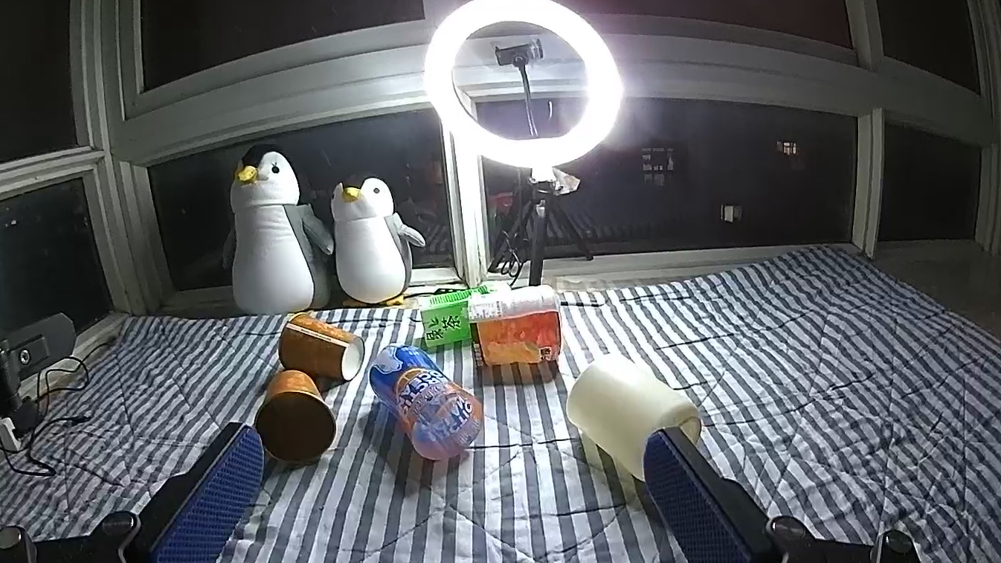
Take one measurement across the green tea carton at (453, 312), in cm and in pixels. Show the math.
Physical span ≈ 6.3 cm
Edge pixels: (450, 292), (459, 341)
Span in pixels = √((459 - 450)² + (341 - 292)²) = 50 px
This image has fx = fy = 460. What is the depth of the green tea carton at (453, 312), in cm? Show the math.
Depth = focal length × physical span / span in pixels = 460 × 6.3 / 50 = 58.0 cm
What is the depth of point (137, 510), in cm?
31.7
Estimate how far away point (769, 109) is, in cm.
69.4
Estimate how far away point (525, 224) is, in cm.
73.6
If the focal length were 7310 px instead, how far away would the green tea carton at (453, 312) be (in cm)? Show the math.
Depth = focal length × physical span / span in pixels = 7310 × 6.3 / 50 = 921.1 cm
